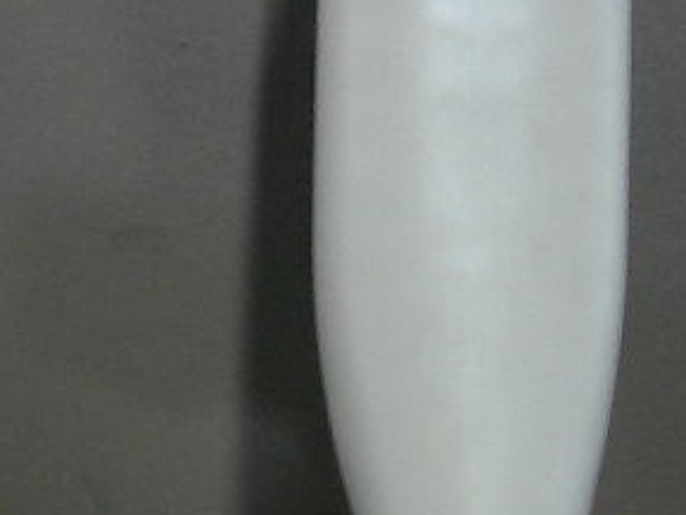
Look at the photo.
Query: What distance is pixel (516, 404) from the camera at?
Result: ~13.4 cm
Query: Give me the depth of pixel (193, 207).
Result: ~23.7 cm
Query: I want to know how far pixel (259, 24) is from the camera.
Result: ~23.3 cm
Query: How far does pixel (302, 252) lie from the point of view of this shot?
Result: ~23.7 cm
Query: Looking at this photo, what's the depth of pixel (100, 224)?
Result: ~23.8 cm
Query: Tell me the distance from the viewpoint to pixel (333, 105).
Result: ~14.0 cm
